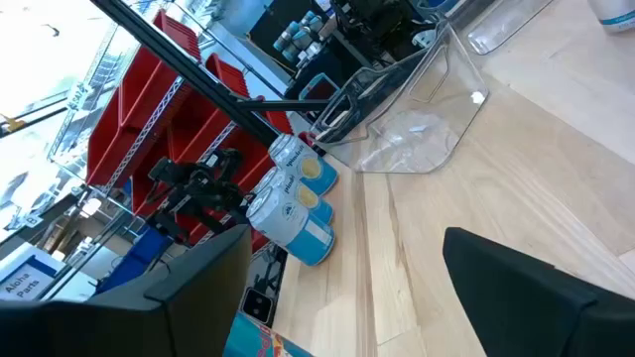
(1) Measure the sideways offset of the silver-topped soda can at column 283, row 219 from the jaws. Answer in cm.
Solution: left: 5.8 centimeters
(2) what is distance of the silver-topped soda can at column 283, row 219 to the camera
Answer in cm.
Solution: 42.8 centimeters
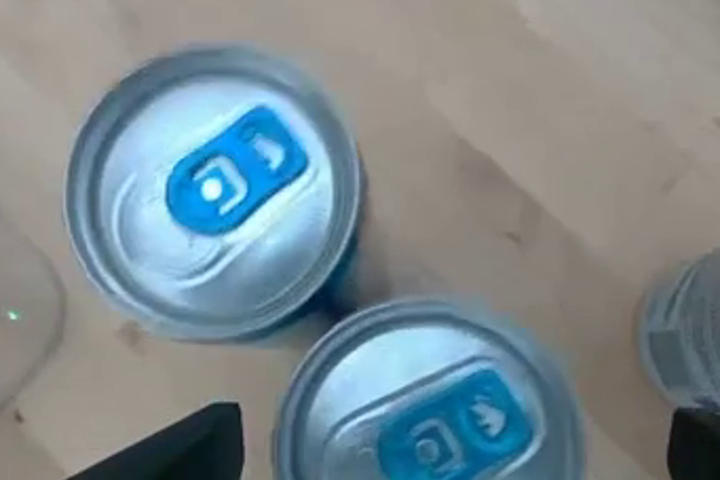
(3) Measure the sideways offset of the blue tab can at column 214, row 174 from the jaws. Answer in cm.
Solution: left: 4.1 centimeters
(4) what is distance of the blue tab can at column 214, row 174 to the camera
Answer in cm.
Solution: 11.7 centimeters
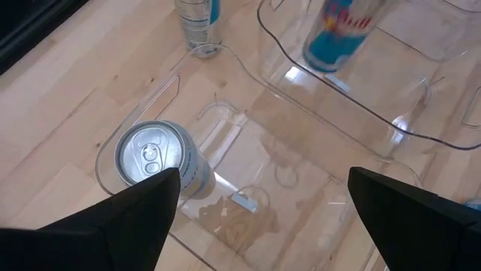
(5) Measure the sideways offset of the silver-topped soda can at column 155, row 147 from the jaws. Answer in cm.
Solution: left: 7.9 centimeters
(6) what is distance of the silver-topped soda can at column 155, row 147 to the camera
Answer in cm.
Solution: 19.2 centimeters
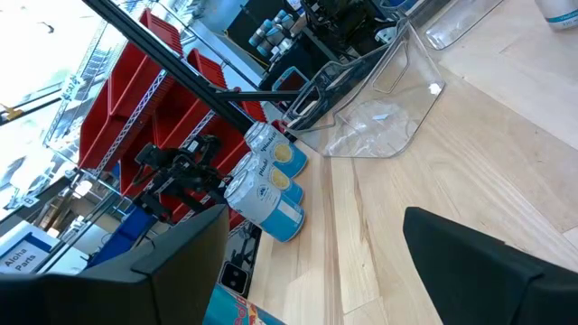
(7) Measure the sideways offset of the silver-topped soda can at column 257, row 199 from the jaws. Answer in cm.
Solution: left: 5.8 centimeters
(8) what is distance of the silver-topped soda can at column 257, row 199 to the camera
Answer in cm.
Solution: 42.8 centimeters
